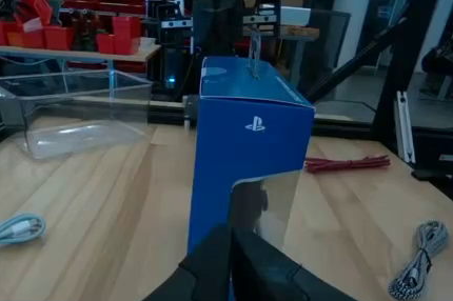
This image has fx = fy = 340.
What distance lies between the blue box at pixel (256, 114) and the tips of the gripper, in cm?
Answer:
roughly 10.0 centimeters
